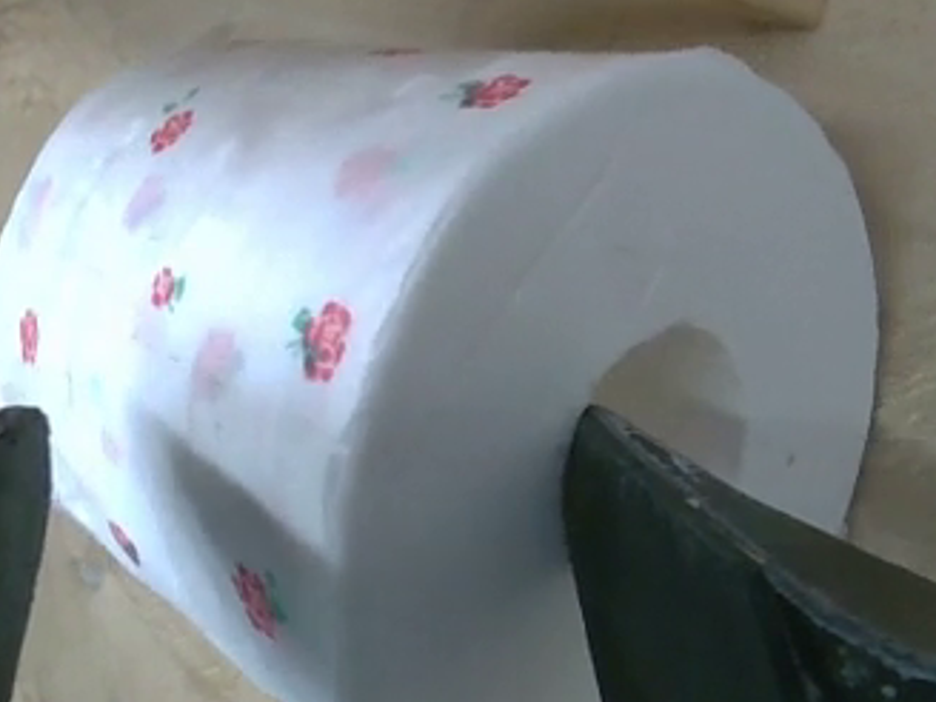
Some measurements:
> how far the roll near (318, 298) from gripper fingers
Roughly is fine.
1 inch away.
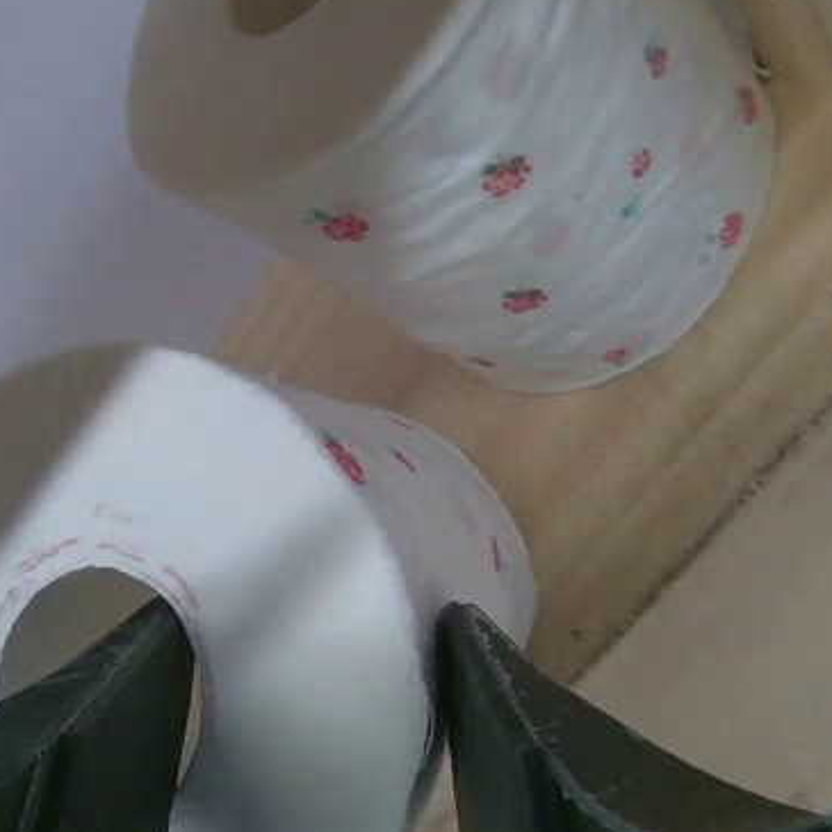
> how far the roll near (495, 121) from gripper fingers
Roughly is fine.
4 inches away.
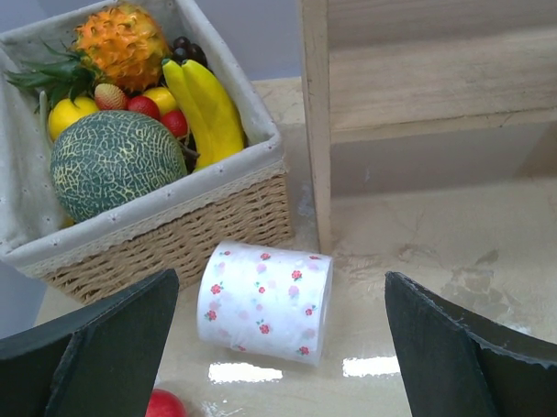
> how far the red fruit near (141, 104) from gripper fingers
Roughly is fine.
15 inches away.
